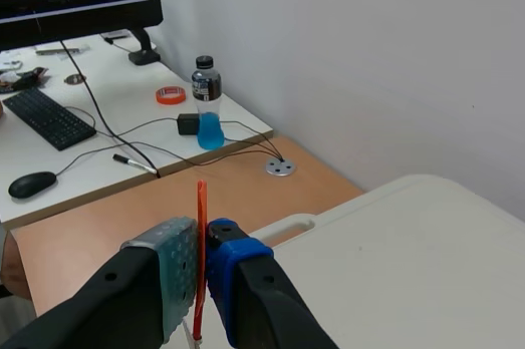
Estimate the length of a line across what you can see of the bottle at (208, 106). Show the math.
Physical span ≈ 22.6 cm
Edges: (205, 56), (211, 150)
Span in pixels = √((211 - 205)² + (150 - 56)²) = 94 px
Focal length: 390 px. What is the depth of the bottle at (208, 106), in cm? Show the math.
Distance = focal length × physical span / span in pixels = 390 × 22.6 / 94 = 93.8 cm
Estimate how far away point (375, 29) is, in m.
0.689
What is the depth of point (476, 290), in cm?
41.6
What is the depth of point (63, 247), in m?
0.775
